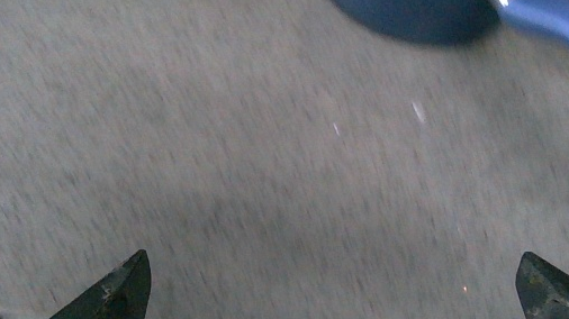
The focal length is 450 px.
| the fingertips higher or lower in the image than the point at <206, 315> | higher |
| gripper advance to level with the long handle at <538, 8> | 15.3 centimeters |
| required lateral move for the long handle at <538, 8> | right |
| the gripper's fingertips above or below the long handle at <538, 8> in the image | below |
